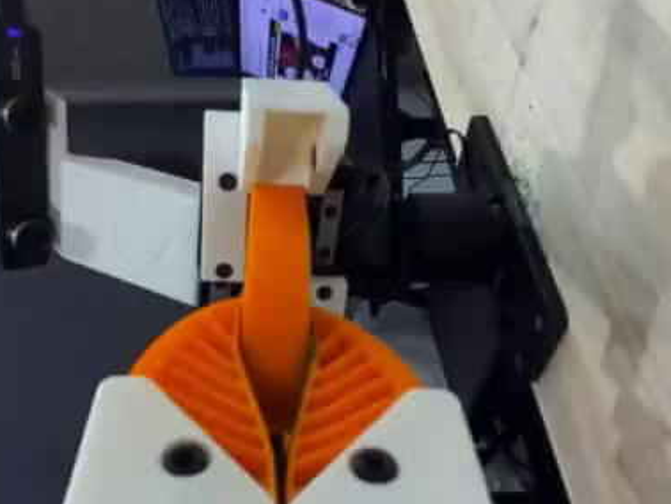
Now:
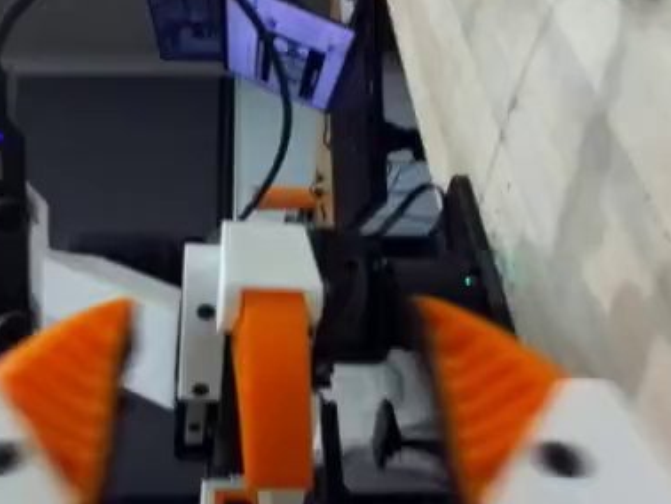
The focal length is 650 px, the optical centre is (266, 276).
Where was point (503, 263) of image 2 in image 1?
[527, 186]
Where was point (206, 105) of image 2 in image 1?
hidden
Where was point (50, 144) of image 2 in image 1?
hidden
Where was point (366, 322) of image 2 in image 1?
[390, 245]
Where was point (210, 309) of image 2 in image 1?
[231, 176]
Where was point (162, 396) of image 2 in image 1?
[184, 287]
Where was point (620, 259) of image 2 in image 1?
[653, 132]
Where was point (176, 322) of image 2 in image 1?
[198, 204]
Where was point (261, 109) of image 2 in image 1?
hidden
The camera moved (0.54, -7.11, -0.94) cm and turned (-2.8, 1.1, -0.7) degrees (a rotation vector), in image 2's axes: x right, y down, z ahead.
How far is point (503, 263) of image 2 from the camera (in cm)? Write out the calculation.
In image 1: (527, 186)
Lens distortion: small
With the camera's turn undone = (527, 186) rotated by (2.8, -1.1, 0.7) degrees = (516, 157)
Disparity in y = 157 - 263 = -106 px
Pixels from centre = 157 - 276 = -119 px
Depth = (focal length · move down - pixels from centre · move ahead) / disparity = (650 · (-7.11) - (-119) · (-0.94)) / (-106) = (-4621.5 - 111.86) / (-106) = -4733.36 / (-106) = 44.7 cm
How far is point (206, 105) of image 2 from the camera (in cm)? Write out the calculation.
In image 1: hidden, so can't triangulate
Depth ≈ 445.7 cm
